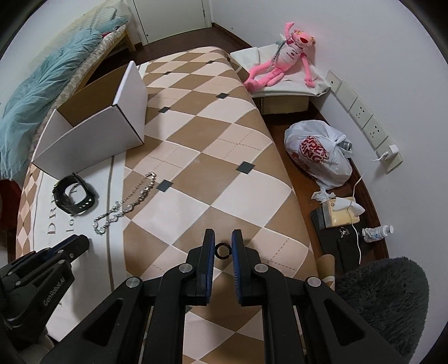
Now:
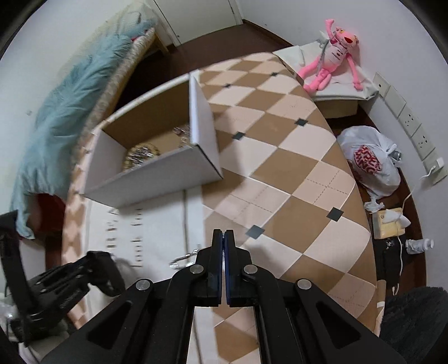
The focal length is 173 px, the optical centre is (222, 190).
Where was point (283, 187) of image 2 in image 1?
[194, 146]
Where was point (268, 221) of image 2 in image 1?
[177, 176]
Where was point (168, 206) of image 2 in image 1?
[98, 171]
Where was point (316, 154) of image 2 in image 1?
[230, 118]
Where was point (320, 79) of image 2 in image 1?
[271, 76]
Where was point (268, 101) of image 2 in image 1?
[198, 82]
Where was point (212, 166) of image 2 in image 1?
[133, 129]
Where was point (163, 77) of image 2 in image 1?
hidden
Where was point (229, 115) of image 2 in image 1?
[161, 95]
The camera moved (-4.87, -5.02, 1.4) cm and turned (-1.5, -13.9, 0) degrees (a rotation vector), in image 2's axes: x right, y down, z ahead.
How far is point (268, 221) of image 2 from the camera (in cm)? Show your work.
Same point in image 1: (177, 176)
Lens distortion: small
Corrected for the turn = (177, 176) rotated by (1.5, 13.9, 0) degrees = (220, 172)
Shift in y = 172 - 221 = -49 px
Pixels from centre = 172 - 190 = -18 px
Depth = (focal length × move down - pixels from centre × move ahead) / shift = (173 × (-5.02) - (-18) × 1.4) / (-49) = (-868.46 - (-25.2)) / (-49) = -843.26 / (-49) = 17.2 cm
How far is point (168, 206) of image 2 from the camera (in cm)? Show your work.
Same point in image 1: (98, 171)
Lens distortion: too large to triangulate
Depth ≈ 20.8 cm
